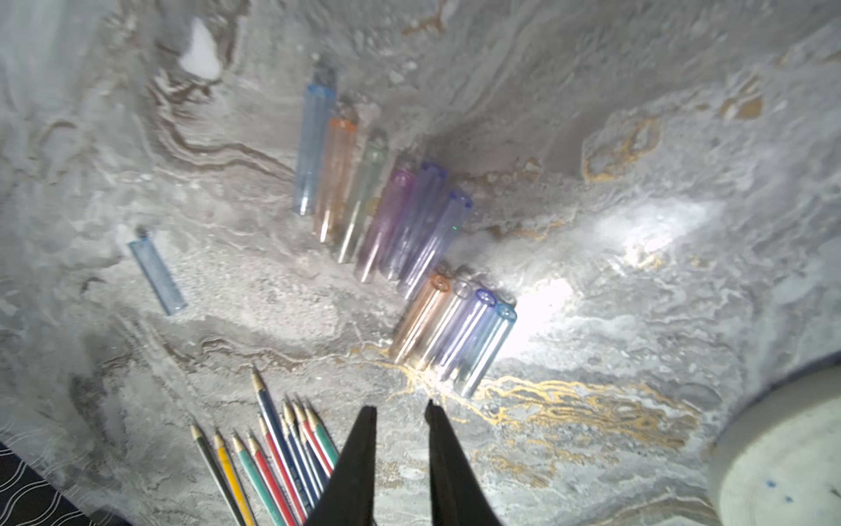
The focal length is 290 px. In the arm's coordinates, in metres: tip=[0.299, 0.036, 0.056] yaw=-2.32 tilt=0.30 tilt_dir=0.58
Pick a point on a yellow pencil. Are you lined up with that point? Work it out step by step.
Yellow pencil: at (226, 464)
Where the gripper would land: (439, 332)
Gap right in the image ~ -0.181 m
Gap up in the image ~ -0.171 m
Image right, in the arm's axes = (cos(yaw), sin(yaw)) = (cos(-2.32), sin(-2.32)) = (-0.681, -0.732)
Image up, in the arm's axes = (-sin(yaw), cos(yaw)) = (0.732, -0.681)
Move = gap right * image right + gap up * image up = -0.181 * (-0.681, -0.732) + (-0.171) * (0.732, -0.681) = (-0.002, 0.249) m
Target = tip + move = (0.299, 0.036) + (-0.002, 0.249) = (0.297, 0.285) m
Distance to move = sqrt((-0.002)**2 + 0.249**2) = 0.249 m
Lined up (within 0.02 m)? 0.249 >= 0.02, so no
